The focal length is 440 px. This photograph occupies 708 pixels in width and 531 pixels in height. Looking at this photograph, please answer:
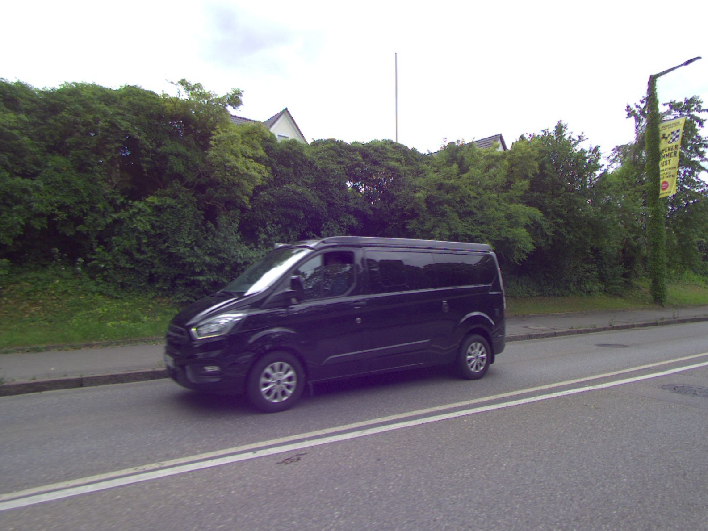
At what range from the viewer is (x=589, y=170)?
61.5 feet

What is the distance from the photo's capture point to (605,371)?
704 centimetres

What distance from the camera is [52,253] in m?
10.5

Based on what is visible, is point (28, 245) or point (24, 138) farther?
point (28, 245)

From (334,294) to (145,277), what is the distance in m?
7.75

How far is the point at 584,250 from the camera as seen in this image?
20.4 meters

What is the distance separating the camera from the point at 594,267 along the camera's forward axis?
22.5m

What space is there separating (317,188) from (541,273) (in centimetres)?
1193

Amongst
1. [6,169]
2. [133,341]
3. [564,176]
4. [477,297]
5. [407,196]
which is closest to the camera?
[477,297]

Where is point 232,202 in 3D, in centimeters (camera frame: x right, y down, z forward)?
(-346, -171, 1244)

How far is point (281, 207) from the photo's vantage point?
12775mm

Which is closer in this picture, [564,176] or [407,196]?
[407,196]

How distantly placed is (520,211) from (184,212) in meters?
11.4

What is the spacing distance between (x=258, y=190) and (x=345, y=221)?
10.7 ft

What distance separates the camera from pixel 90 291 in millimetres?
10290

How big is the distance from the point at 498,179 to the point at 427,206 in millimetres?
3562

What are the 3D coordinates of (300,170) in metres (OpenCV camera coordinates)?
(-1.69, -2.89, 13.91)

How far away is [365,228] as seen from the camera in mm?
16276

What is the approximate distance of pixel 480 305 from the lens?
6837 millimetres

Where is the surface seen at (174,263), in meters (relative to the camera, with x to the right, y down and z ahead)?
(-4.71, -0.04, 11.36)

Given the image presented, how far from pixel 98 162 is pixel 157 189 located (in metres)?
1.42

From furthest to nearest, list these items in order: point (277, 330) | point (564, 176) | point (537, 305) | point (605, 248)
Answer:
point (605, 248) > point (564, 176) > point (537, 305) > point (277, 330)

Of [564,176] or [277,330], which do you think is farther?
[564,176]
